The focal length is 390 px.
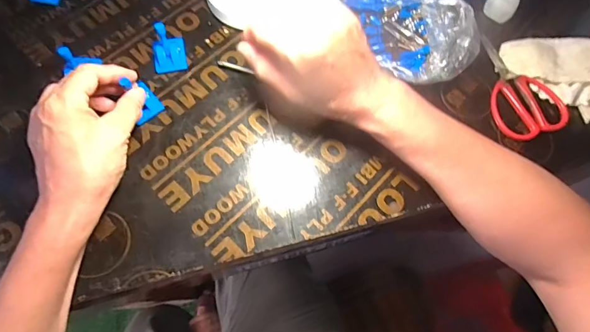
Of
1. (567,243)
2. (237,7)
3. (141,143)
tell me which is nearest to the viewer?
(567,243)

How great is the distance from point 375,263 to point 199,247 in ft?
1.503

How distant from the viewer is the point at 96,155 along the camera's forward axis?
1.140 ft

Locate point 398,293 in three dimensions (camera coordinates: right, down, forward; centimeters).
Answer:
(19.5, 23.9, 72.9)

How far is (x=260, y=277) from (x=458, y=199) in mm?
341

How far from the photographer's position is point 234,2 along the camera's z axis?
18.46 inches

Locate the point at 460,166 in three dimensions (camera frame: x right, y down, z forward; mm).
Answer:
(157, 1, 358)

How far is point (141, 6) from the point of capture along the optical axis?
49.1 cm

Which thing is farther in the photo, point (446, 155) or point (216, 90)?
point (216, 90)

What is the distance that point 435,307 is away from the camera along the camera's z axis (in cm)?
74.0

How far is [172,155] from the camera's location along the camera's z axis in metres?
0.419

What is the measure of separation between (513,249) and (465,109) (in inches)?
6.76

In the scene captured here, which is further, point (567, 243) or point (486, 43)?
point (486, 43)

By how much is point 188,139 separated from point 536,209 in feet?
1.146

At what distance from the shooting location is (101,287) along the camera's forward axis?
0.372 m

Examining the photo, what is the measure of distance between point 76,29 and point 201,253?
1.030 ft

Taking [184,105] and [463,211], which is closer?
[463,211]

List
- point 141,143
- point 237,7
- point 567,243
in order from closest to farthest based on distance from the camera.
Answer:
1. point 567,243
2. point 141,143
3. point 237,7

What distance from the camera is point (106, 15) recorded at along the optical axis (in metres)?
0.483

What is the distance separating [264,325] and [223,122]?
0.322 m

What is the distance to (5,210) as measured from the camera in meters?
0.391

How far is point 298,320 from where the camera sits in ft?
1.923

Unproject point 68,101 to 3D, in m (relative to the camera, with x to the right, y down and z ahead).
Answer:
(-0.197, -0.057, 0.348)
